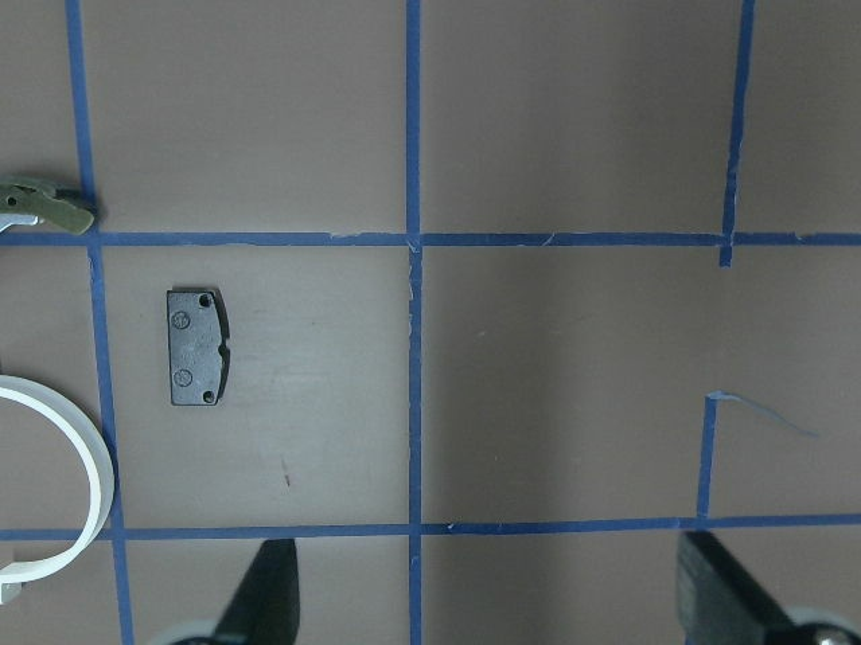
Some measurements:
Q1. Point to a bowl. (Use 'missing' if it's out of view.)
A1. missing

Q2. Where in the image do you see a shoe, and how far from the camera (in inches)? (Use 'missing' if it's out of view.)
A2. missing

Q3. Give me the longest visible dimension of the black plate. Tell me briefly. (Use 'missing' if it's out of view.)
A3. Measured end to end, the black plate is approximately 3.6 inches.

